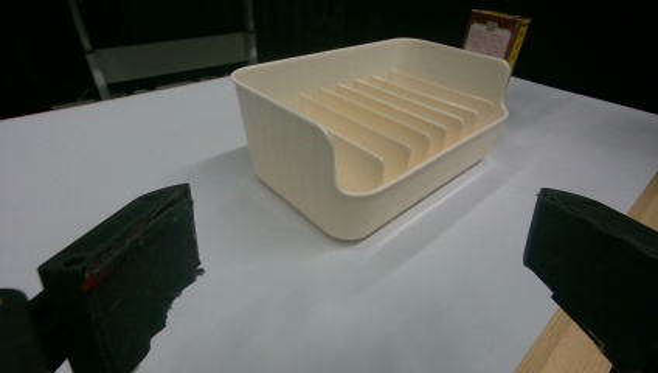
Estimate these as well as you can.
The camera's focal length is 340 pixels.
- The spot at (x=438, y=73) is how far from the camera (m)?
- 0.361 m
- Along the viewing direction, how far away is the tray at (x=373, y=131) (m)?
- 0.256 m
- Distance of the box at (x=498, y=34) from the lens (m)?
- 0.369 m
- Find the distance between the spot at (x=83, y=230) and the camera. I need it in m.
- 0.247 m
- Checking: how far is the spot at (x=373, y=75) from my camera right now (m)?
- 0.363 m
- Under 0.1 m from the camera, the spot at (x=295, y=114)? Reply YES or NO.
- NO
- Which is the more faraway one, the spot at (x=152, y=205) or the spot at (x=194, y=291)?
- the spot at (x=194, y=291)
